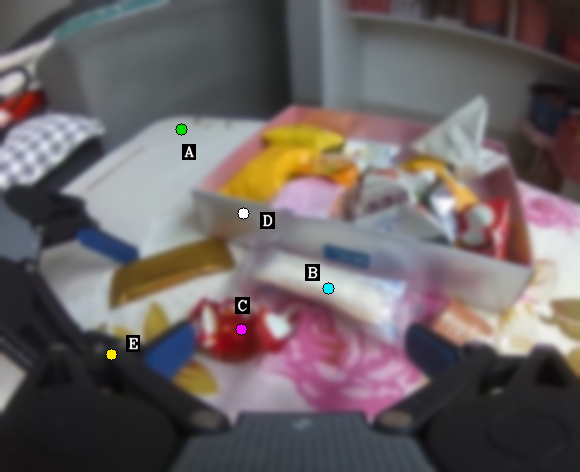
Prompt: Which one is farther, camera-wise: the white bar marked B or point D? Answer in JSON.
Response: {"estimate": "point D"}

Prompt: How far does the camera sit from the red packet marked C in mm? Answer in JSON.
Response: {"estimate_mm": 177}

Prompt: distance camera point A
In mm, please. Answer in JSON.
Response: {"estimate_mm": 461}

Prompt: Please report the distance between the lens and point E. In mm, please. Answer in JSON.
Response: {"estimate_mm": 77}

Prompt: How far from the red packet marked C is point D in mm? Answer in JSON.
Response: {"estimate_mm": 90}

